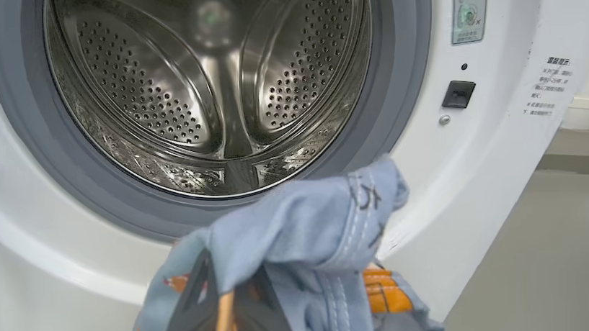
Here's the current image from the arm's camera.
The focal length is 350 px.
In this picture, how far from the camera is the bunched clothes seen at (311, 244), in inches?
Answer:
3.5
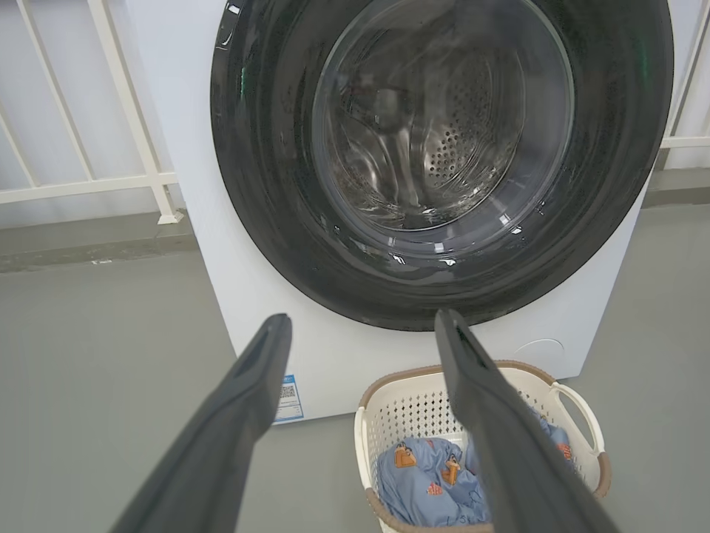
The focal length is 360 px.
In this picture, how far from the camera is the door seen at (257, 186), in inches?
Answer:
14.9
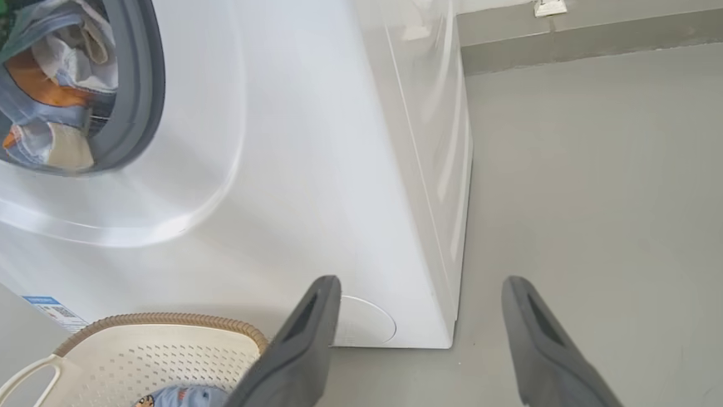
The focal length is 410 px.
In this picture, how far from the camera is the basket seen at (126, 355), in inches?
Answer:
19.5
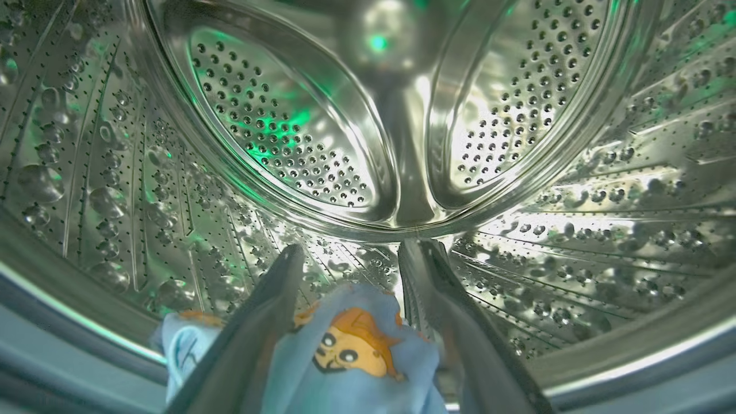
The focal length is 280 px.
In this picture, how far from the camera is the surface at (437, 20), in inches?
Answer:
8.9
